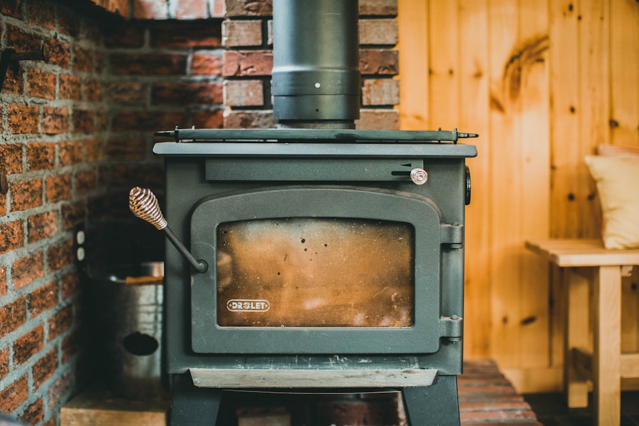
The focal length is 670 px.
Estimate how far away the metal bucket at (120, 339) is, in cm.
175.6
